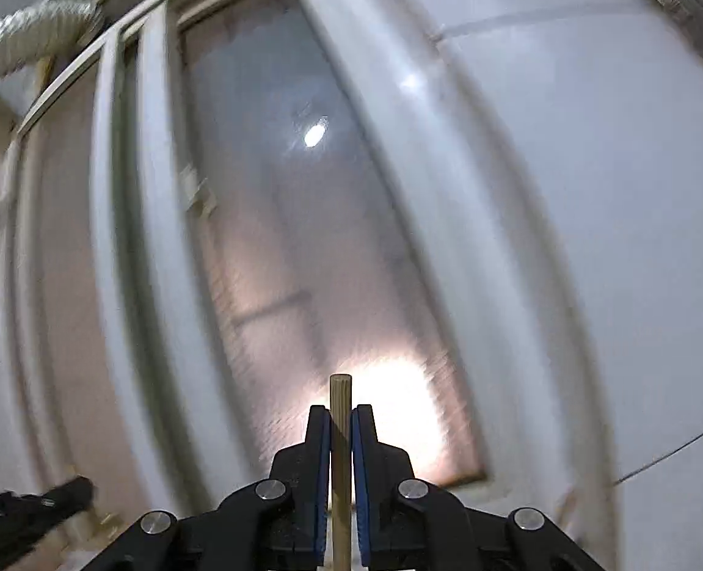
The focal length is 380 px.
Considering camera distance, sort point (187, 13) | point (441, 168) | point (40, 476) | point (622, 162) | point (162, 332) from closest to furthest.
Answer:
1. point (622, 162)
2. point (441, 168)
3. point (162, 332)
4. point (40, 476)
5. point (187, 13)

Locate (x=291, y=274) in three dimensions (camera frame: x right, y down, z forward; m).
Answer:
(-0.069, -0.013, 0.434)

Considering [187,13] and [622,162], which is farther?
[187,13]

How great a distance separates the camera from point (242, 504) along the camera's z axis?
0.07 metres

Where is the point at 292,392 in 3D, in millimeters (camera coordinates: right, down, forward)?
(-67, 122, 414)

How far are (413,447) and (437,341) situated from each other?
11.9cm

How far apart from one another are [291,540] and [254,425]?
387mm

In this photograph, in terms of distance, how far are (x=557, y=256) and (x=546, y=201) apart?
0.03 m

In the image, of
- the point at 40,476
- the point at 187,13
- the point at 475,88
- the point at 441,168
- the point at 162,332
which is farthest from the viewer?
the point at 187,13

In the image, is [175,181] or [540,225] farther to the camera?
[175,181]

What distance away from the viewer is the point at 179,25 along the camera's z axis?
555mm

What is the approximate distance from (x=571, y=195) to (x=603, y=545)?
231mm

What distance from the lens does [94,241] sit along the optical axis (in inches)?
16.12

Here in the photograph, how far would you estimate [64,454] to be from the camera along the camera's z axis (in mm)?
437

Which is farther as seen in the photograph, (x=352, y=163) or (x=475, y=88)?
(x=352, y=163)

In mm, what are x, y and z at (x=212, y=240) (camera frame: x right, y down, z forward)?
(-179, -60, 460)

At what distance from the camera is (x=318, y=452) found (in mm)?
94

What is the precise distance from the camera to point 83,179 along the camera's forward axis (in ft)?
1.64

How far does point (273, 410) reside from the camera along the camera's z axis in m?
0.41

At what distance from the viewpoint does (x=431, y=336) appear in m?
0.39

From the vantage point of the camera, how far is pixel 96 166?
43.3cm

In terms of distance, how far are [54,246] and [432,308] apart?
2.024ft

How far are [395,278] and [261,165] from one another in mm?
231
